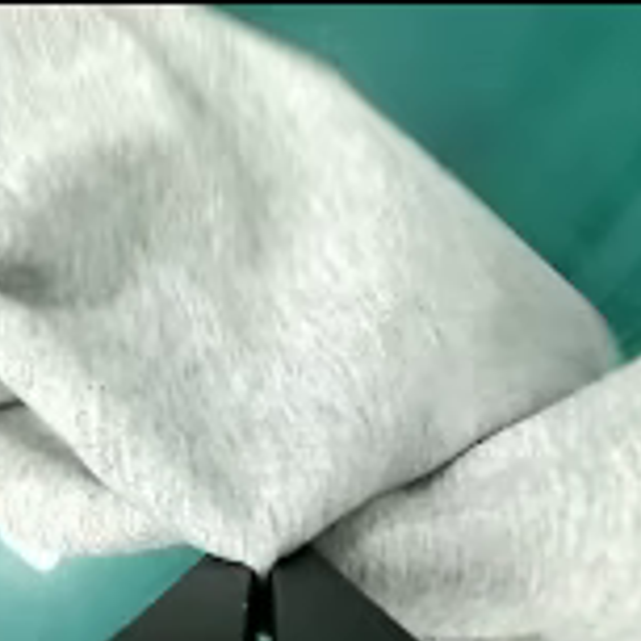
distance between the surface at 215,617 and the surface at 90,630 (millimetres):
304
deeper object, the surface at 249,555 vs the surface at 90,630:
surface at 90,630
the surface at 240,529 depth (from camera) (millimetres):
155
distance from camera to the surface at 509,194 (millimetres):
366
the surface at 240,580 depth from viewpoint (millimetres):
137
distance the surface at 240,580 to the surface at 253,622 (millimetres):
9
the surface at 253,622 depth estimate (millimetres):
142
